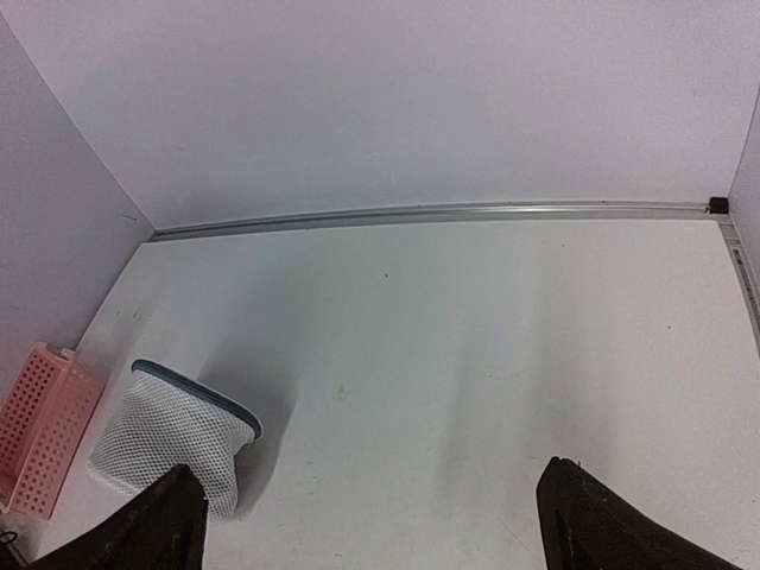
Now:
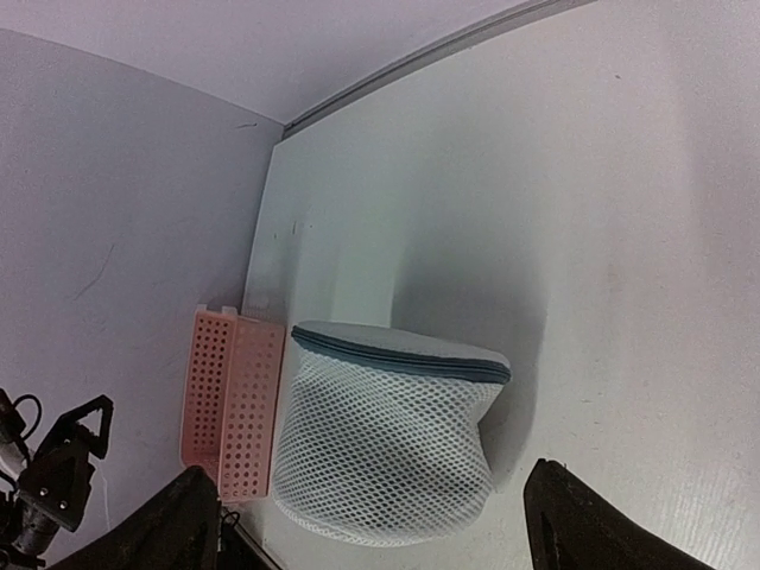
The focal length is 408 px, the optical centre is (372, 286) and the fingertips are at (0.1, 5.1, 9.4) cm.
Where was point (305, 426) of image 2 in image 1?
[127, 419]
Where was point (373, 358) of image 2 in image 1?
[184, 383]
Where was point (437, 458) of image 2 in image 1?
[205, 459]
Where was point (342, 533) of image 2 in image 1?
[134, 492]
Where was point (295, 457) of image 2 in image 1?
[114, 437]
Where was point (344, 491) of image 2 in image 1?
[143, 464]
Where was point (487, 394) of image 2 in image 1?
[244, 431]
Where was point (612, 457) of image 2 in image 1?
[321, 501]
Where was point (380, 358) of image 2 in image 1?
[188, 384]
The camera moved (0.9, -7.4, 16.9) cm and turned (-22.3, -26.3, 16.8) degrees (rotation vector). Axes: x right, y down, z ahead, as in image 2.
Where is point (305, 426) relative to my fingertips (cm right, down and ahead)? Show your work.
In image 1: (127, 419)
Lens distortion: too large to triangulate
Depth by eye ≈ 25.0 cm
Right of the camera ≈ -4.3 cm
Down from the camera ≈ 9.1 cm
Offset = (right, down, depth) - fingertips = (-4.3, 9.1, 25.0) - (0.1, 5.1, 9.4) = (-4.4, 4.0, 15.6) cm
Between the fingers? no
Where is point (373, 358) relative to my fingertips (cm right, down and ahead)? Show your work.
In image 1: (184, 383)
Lens distortion: too large to triangulate
Depth by eye ≈ 22.2 cm
Right of the camera = (x - centre x) · depth / focal length = (373 - 372) · 22.2 / 408 = 0.1 cm
Down from the camera = (y - centre y) · depth / focal length = (358 - 286) · 22.2 / 408 = 3.9 cm
Offset = (right, down, depth) - fingertips = (0.1, 3.9, 22.2) - (0.1, 5.1, 9.4) = (0.0, -1.2, 12.8) cm
Between the fingers? no
